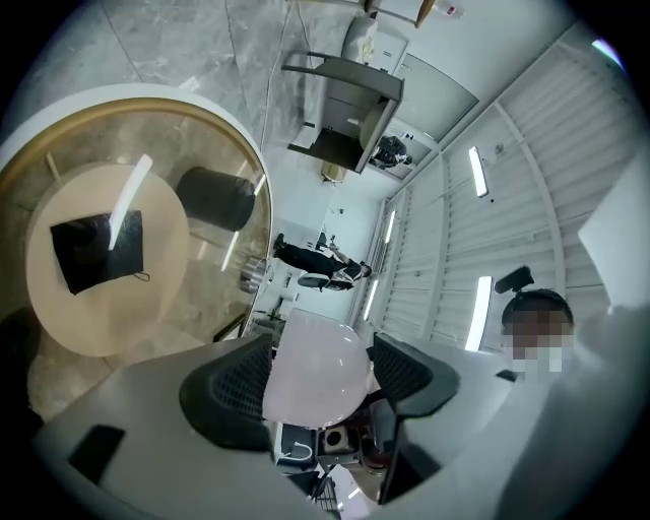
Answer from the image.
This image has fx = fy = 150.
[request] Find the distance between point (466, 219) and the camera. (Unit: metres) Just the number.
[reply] 2.20
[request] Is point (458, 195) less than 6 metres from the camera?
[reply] yes
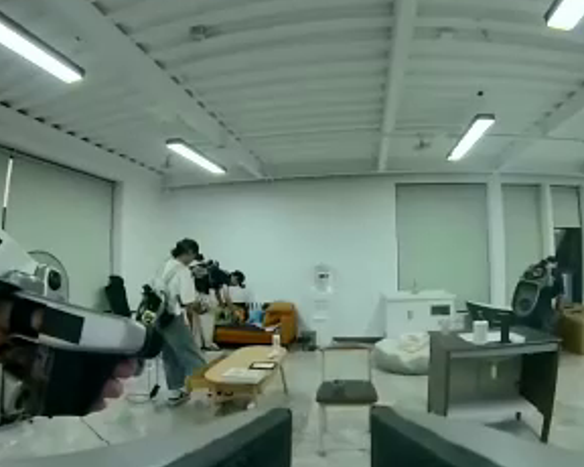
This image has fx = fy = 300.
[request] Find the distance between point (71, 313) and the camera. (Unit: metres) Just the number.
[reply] 0.18
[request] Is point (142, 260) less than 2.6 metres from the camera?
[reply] no
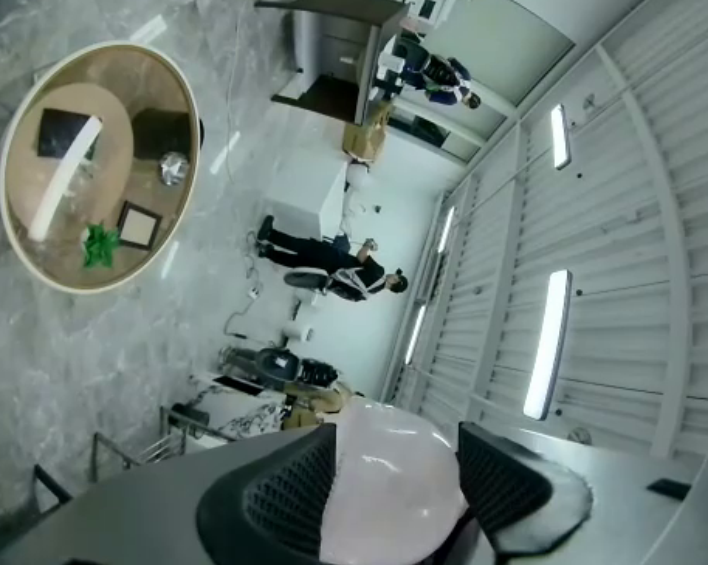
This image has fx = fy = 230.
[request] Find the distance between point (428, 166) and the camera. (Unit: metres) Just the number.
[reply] 5.43
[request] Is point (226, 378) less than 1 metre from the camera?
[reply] no
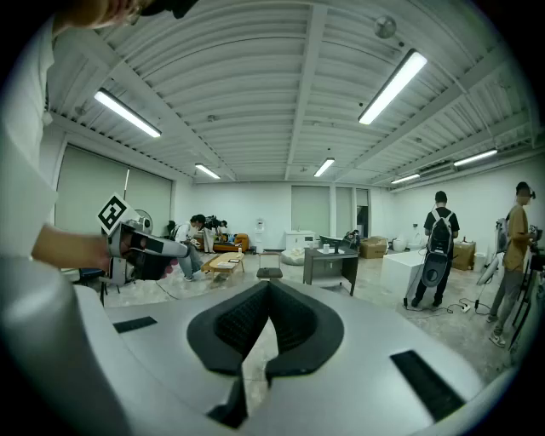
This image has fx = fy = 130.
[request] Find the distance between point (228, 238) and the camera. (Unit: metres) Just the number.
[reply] 4.85
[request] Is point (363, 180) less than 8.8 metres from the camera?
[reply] yes
